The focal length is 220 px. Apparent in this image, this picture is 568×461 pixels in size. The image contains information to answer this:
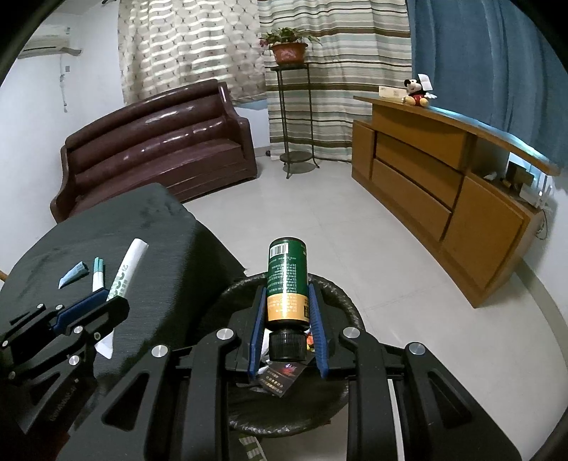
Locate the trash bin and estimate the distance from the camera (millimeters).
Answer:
[341,294], 281 millimeters

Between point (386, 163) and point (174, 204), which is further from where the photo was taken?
point (386, 163)

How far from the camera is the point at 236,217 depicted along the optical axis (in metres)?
1.391

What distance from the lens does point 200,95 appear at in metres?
1.666

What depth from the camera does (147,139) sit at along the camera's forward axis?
1.605m

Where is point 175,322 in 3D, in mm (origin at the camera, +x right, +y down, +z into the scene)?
(-103, 77, 172)

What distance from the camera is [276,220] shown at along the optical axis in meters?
1.319

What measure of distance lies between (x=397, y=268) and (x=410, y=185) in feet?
1.451

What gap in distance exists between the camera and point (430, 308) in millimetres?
720

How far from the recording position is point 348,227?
1196 mm

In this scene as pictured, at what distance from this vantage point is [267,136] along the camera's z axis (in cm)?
213.4

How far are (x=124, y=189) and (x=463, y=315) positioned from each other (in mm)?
2184

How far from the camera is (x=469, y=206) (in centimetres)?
61.8

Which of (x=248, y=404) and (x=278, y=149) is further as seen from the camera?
(x=278, y=149)

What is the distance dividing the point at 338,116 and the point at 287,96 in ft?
1.625

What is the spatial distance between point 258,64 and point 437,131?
72.36 inches

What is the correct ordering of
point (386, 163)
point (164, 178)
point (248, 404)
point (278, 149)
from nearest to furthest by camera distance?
point (248, 404) < point (386, 163) < point (164, 178) < point (278, 149)

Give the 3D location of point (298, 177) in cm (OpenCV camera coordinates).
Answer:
(9.2, -51.3, 175.7)
